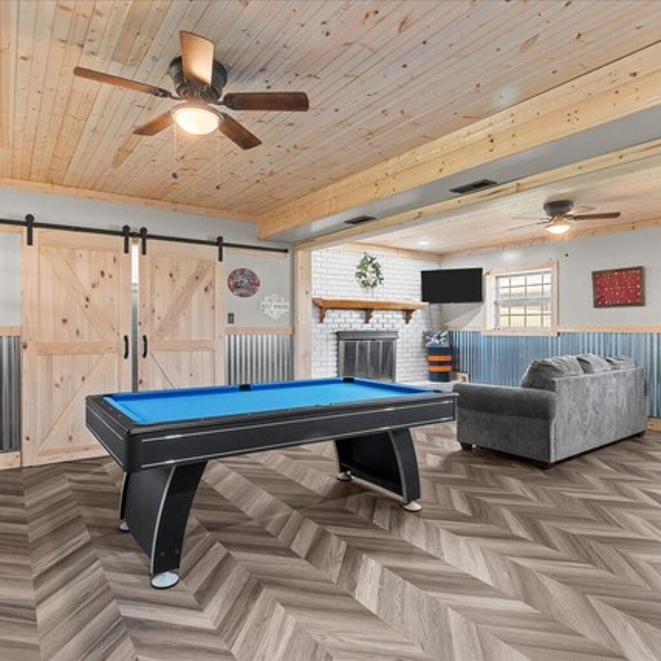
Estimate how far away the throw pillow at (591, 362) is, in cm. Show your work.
Edge pixels: (580, 365), (609, 363)
True span: about 29.4 cm
Span in the image = sqrt((609 - 580)^2 + (365 - 363)^2) = 29 px
Focal length: about 480 px
Depth = focal length * true span / span in the image = 480 * 29.4 / 29 = 486.6 cm
